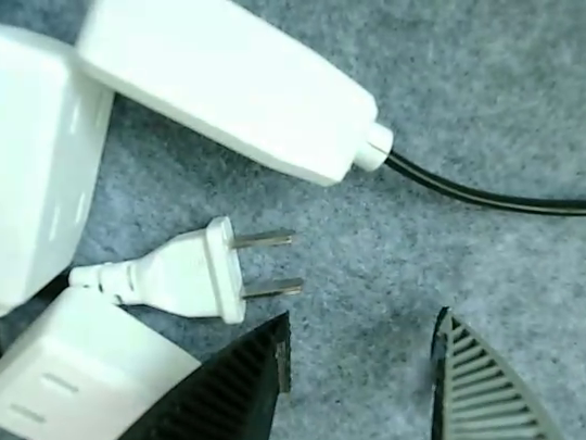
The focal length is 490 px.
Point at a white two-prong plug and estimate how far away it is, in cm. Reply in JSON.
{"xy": [178, 277], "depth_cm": 12.4}
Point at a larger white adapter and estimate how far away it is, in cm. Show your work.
Position in the image: (232, 92)
Opposite edges: (210, 138), (268, 23)
Size in the image = √((268 - 210)² + (138 - 23)²) = 129 px
Real size ≈ 2.4 cm
Distance = focal length × real size / size in the image = 490 × 2.4 / 129 = 9.1 cm
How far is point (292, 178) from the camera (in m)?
0.128
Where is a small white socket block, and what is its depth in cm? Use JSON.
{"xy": [64, 375], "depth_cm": 11.2}
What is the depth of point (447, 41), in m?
0.122
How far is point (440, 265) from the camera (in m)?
0.138
